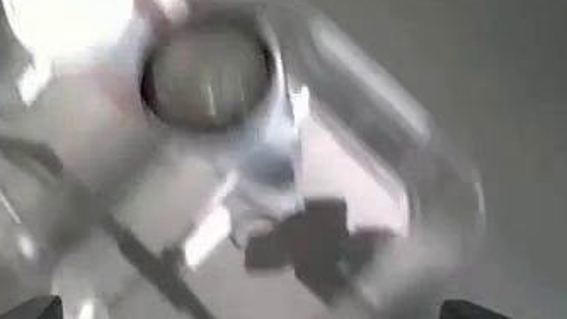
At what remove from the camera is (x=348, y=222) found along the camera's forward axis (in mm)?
362

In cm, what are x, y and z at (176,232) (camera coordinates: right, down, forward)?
(-7.3, 5.0, 36.6)

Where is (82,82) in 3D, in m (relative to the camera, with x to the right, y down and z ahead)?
(-0.142, -0.054, 0.380)

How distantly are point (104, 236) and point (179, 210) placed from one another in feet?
0.187

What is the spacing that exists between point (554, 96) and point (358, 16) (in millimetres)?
127

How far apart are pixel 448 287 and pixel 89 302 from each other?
0.782 ft

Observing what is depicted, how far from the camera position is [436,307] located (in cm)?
35.4

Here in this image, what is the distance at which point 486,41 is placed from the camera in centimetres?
37.1

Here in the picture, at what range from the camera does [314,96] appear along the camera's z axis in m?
0.372

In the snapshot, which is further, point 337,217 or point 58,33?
point 337,217

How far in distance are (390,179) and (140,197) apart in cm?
16.5

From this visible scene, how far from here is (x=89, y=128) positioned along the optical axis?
0.377 m

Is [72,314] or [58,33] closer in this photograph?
[58,33]

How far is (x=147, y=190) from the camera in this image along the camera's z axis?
0.370 m

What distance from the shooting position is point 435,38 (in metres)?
0.372

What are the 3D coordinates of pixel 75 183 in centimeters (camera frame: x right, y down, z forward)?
(-14.7, 1.6, 37.4)

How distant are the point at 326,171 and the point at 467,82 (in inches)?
3.99

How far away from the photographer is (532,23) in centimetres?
37.0

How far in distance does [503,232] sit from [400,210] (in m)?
0.061

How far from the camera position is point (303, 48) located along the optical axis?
0.376m
